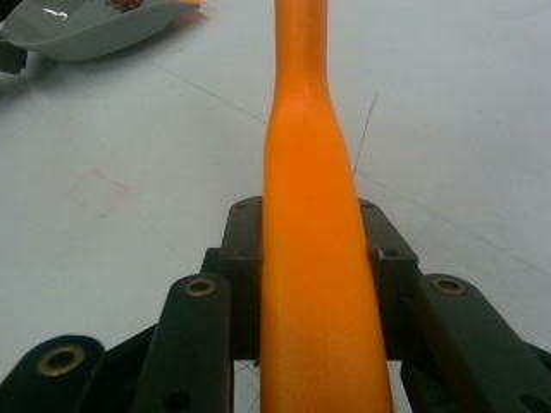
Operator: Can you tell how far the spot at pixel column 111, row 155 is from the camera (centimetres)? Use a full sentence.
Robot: The distance between the lens and the spot at pixel column 111, row 155 is 25.0 centimetres.
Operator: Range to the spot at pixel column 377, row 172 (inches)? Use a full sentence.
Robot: Measured from the camera, the spot at pixel column 377, row 172 is 7.3 inches away.
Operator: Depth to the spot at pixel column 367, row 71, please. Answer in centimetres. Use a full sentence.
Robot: The depth of the spot at pixel column 367, row 71 is 22.7 centimetres.
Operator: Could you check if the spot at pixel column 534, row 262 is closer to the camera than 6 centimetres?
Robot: no
